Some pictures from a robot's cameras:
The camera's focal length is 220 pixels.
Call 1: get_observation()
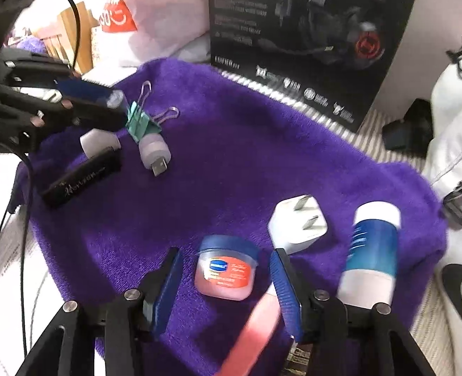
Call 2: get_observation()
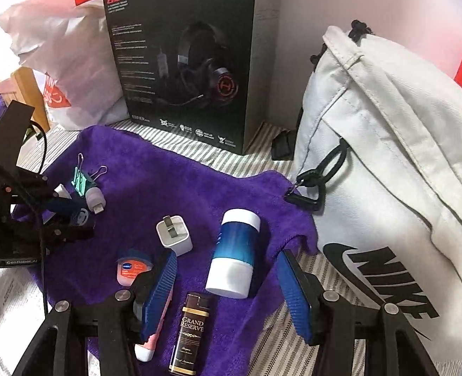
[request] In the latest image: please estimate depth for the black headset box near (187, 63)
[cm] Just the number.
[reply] 21.5
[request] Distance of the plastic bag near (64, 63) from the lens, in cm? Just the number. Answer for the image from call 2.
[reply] 19.5
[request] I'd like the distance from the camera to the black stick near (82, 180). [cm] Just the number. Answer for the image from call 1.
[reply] 15.1
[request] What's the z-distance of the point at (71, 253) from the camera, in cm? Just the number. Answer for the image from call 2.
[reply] 19.1
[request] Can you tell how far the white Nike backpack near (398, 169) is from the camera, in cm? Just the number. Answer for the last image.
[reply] 11.6
